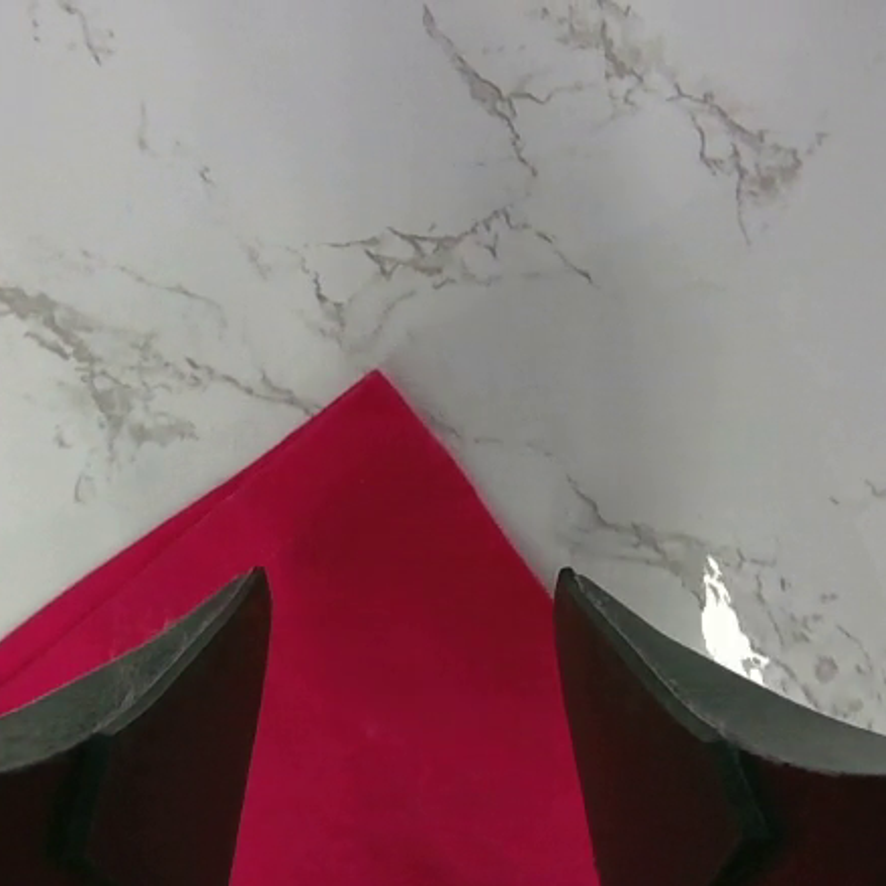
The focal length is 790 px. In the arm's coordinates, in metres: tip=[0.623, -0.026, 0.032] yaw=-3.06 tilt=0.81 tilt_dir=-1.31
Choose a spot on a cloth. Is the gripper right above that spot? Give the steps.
Cloth: at (415, 838)
Going straight down, the gripper lands at: (421, 585)
Gap right in the image ≈ -0.001 m
Gap up in the image ≈ -0.054 m
Image right, in the arm's axes = (cos(yaw), sin(yaw)) = (cos(-3.06), sin(-3.06)) = (-0.997, -0.082)
Image up, in the arm's axes = (-sin(yaw), cos(yaw)) = (0.082, -0.997)
Move = gap right × image right + gap up × image up = -0.001 × (-0.997, -0.082) + (-0.054) × (0.082, -0.997) = (-0.003, 0.054) m
Target = tip + move = (0.623, -0.026) + (-0.003, 0.054) = (0.620, 0.028) m
Distance to move = √((-0.003)² + 0.054²) = 0.054 m
Lined up (within 0.02 m)? 0.054 ≥ 0.02, so no
